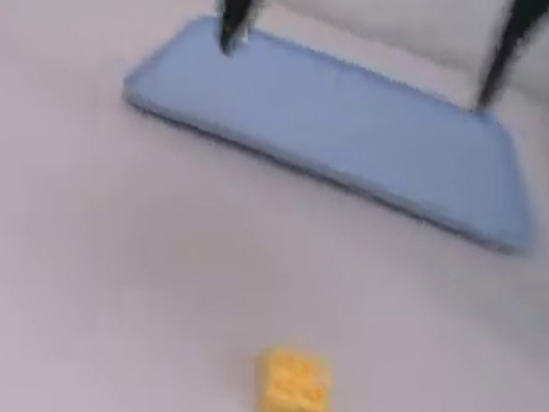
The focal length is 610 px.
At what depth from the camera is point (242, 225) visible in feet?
1.45

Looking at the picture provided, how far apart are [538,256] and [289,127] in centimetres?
24.9

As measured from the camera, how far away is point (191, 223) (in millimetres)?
424

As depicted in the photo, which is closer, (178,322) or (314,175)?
(178,322)

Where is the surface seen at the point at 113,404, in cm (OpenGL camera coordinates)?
(-7.9, -9.8, -28.6)

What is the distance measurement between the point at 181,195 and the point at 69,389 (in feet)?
0.63

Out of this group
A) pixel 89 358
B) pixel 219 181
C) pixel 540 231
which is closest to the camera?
pixel 89 358

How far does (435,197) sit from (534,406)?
8.67 inches

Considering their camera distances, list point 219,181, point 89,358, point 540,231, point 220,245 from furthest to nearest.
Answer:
point 540,231 > point 219,181 > point 220,245 > point 89,358

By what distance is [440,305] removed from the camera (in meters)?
0.45

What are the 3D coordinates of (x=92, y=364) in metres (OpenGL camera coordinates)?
(-0.094, -0.082, -0.301)

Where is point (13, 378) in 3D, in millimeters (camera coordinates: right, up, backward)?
(-127, -84, -279)

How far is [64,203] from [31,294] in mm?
88

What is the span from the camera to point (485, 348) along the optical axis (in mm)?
423

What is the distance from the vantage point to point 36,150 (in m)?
0.43

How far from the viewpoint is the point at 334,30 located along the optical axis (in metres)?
0.89

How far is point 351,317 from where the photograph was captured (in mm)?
401

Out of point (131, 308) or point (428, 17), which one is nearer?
point (131, 308)

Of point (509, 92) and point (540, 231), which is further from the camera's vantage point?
point (509, 92)

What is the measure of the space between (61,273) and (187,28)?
0.43 m

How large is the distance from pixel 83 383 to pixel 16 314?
56 mm

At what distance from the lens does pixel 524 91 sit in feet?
2.90

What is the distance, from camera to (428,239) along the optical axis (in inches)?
20.19
